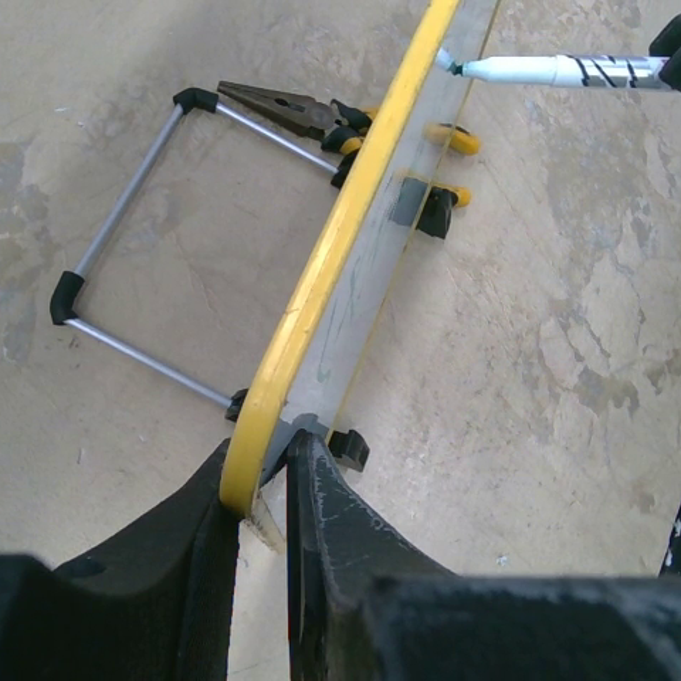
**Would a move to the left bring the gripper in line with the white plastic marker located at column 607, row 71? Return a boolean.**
False

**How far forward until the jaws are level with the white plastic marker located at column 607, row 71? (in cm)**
11.1

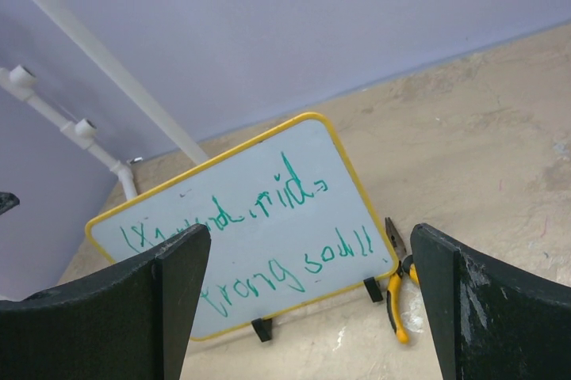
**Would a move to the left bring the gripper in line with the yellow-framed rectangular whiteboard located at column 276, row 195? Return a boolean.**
True

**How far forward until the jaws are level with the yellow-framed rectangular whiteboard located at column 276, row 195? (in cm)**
15.6

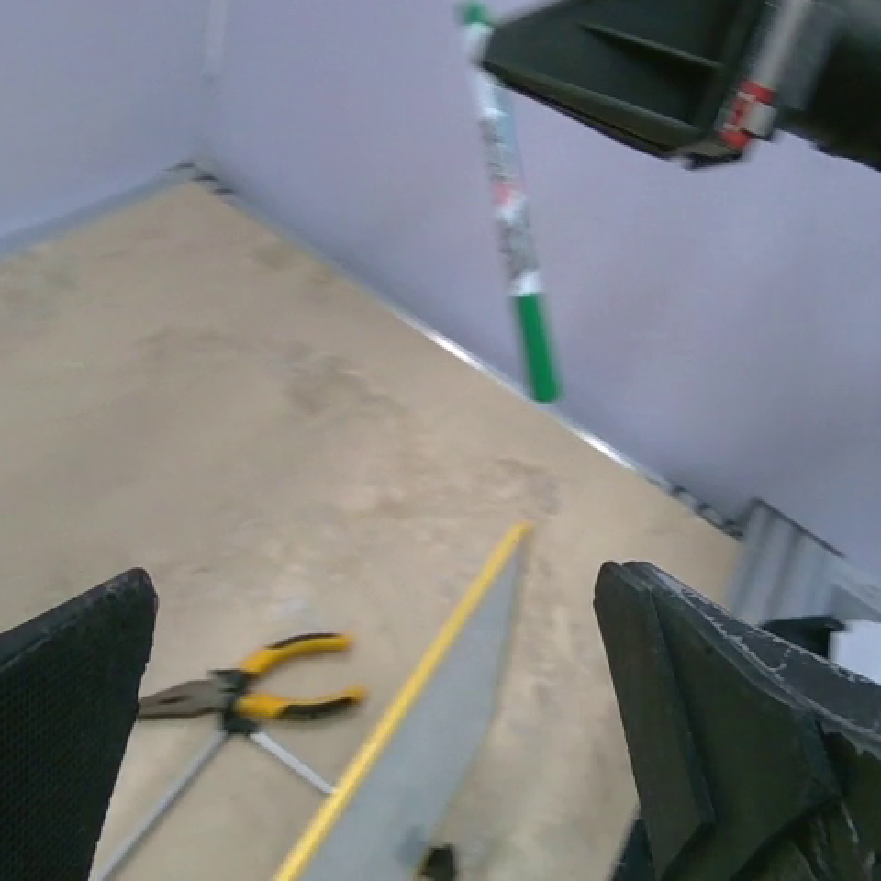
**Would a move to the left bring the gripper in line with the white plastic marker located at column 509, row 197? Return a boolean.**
False

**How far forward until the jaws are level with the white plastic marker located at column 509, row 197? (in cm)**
17.1

